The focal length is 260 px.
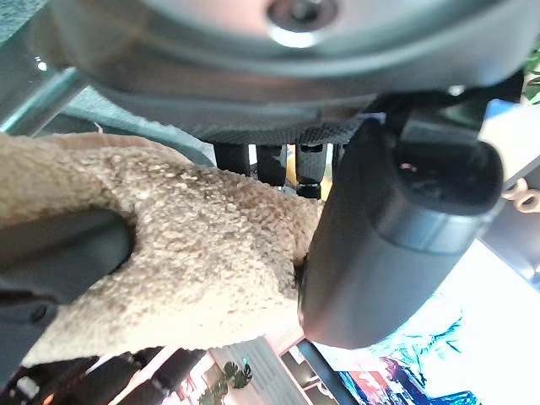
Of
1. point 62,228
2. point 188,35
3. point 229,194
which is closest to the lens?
point 188,35

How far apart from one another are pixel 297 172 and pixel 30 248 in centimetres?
13.3

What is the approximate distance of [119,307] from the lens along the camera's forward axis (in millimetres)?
91

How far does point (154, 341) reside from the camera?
9.9 centimetres

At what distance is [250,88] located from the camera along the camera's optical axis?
55 mm

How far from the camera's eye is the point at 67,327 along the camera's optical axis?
0.286ft

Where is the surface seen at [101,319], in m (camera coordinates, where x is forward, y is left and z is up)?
(0.090, 0.064, -0.038)

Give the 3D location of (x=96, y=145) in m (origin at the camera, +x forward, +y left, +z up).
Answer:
(0.102, 0.075, 0.027)

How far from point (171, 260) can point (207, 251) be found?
0.013 m

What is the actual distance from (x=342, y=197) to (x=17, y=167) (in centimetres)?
10.7

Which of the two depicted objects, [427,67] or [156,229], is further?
[156,229]

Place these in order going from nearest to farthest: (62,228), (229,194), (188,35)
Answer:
1. (188,35)
2. (62,228)
3. (229,194)

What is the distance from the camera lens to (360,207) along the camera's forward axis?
0.214ft

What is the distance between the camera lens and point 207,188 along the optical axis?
105 mm

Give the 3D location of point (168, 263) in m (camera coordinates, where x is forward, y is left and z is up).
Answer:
(0.098, 0.044, -0.020)

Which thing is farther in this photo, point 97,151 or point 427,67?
point 97,151

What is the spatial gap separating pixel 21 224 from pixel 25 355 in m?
0.039

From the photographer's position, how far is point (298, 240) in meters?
0.109

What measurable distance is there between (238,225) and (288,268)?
2.8 centimetres

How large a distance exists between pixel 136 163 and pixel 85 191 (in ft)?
0.065

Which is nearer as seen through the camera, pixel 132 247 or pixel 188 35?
pixel 188 35

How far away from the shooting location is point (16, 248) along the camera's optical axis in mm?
68

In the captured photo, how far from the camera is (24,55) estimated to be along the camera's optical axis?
0.218 meters
